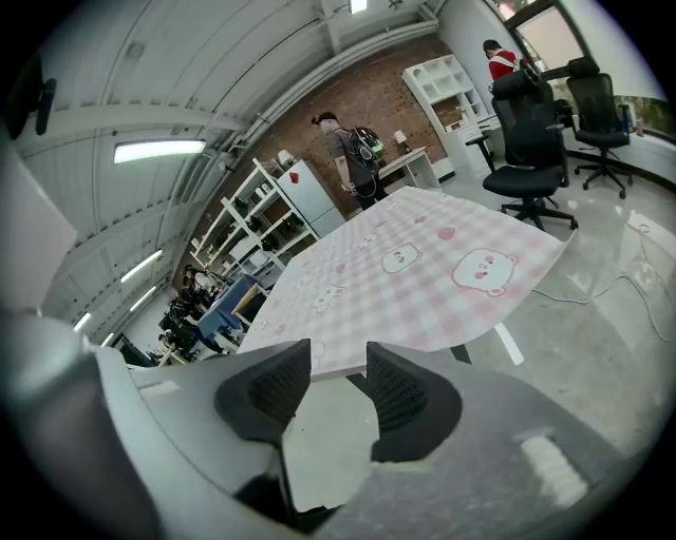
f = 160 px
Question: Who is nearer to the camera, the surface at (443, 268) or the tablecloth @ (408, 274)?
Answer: The surface at (443, 268) is closest.

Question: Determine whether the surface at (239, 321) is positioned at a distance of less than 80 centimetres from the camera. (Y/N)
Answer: N

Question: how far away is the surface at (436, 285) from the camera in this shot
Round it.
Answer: The surface at (436, 285) sits about 20 centimetres away.

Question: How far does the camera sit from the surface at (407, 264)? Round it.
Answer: The camera is 28 centimetres from the surface at (407, 264).

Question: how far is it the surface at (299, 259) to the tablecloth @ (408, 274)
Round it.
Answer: Roughly 64 centimetres in a straight line.

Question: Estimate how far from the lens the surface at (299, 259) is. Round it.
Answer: About 81 centimetres from the camera.

